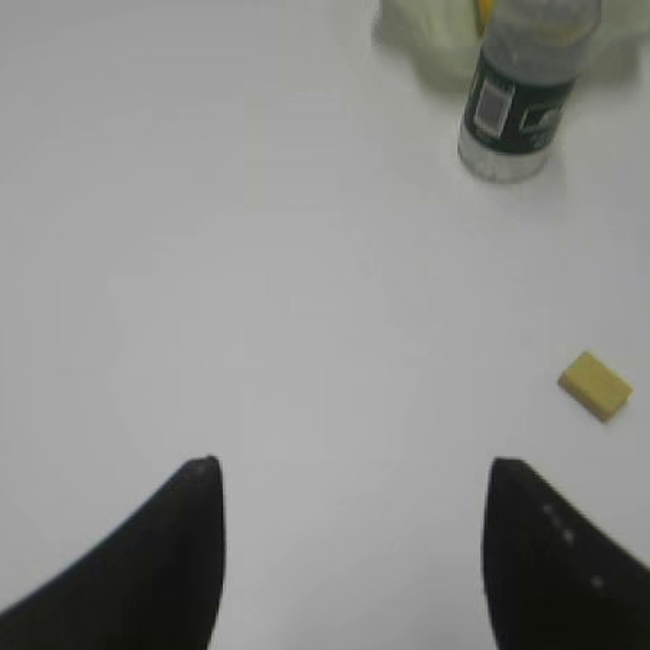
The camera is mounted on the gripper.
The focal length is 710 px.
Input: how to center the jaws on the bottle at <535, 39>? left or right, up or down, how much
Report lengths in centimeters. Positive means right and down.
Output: [10, -8]
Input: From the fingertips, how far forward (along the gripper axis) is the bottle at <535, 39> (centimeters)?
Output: 30
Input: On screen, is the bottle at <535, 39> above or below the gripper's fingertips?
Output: above
